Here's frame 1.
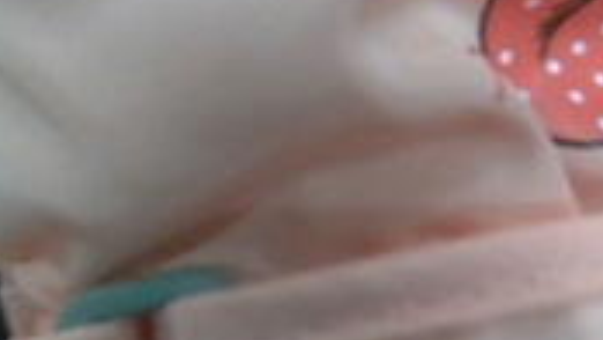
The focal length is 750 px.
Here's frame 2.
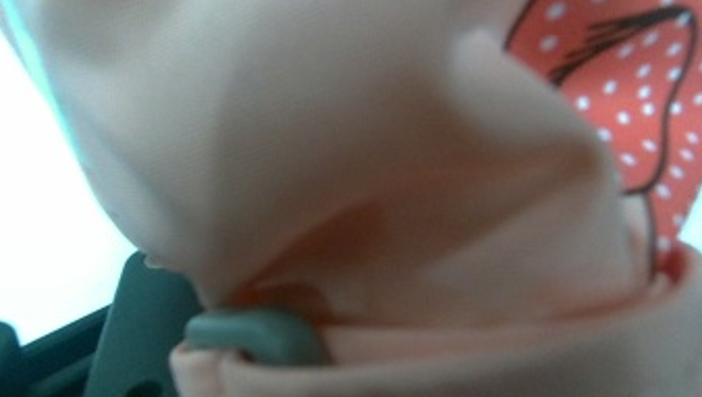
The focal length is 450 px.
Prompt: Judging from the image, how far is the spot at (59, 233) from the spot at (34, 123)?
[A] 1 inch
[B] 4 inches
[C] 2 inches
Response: C

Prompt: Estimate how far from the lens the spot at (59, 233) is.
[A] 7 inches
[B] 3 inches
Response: A

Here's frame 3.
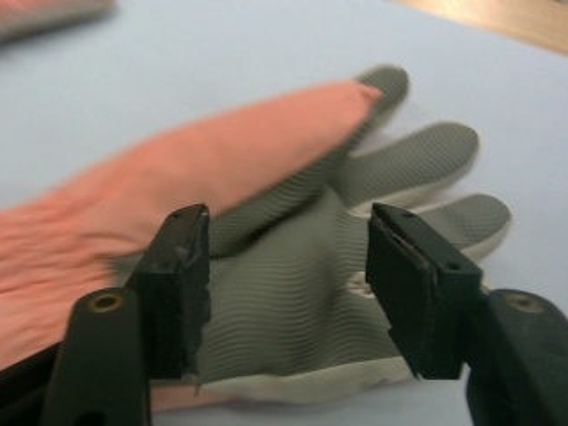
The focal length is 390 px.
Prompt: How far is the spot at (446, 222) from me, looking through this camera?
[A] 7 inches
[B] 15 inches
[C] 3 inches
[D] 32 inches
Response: A

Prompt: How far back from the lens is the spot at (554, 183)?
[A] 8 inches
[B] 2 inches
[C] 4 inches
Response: A

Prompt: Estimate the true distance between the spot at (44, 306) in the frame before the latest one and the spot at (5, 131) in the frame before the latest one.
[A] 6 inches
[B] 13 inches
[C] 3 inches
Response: C

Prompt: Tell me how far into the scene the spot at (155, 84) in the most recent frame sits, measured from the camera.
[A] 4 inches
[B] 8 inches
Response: B

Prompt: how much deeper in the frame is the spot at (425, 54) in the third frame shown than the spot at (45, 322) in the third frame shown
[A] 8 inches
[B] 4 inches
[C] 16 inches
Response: B

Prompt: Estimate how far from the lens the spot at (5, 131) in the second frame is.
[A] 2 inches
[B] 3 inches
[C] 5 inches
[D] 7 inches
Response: D

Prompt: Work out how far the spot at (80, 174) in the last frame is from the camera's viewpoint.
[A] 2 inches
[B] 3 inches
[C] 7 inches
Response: C

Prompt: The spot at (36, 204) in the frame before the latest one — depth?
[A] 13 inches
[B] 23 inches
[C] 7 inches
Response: C

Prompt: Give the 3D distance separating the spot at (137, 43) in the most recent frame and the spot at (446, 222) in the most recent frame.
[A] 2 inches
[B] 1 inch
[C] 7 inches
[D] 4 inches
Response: C

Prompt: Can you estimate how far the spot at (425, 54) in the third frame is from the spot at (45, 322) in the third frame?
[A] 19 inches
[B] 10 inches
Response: B

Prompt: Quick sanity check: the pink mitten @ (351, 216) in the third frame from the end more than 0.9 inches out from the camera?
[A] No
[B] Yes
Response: B

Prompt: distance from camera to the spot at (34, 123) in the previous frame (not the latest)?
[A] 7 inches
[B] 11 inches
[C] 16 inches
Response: A

